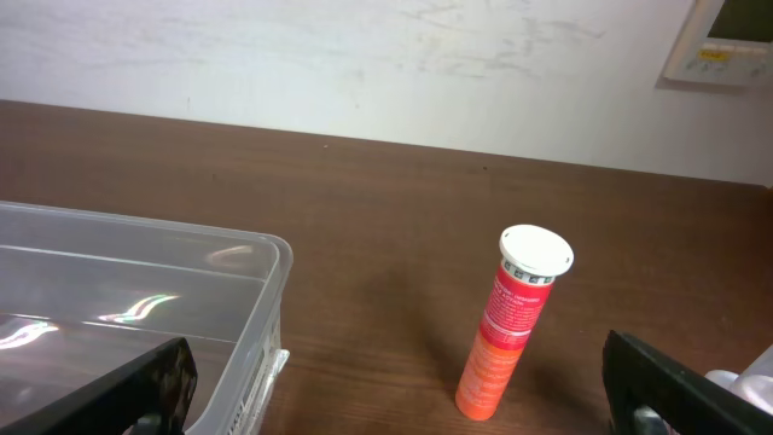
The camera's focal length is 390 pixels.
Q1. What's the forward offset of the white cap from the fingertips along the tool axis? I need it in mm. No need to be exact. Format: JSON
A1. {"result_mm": 91}

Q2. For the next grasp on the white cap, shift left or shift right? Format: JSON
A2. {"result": "right"}

